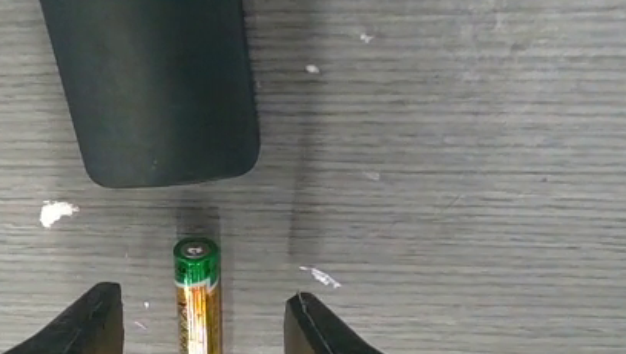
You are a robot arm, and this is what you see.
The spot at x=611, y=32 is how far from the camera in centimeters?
13.6
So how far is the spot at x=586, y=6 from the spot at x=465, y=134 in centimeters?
3.1
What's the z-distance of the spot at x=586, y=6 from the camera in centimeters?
13.4
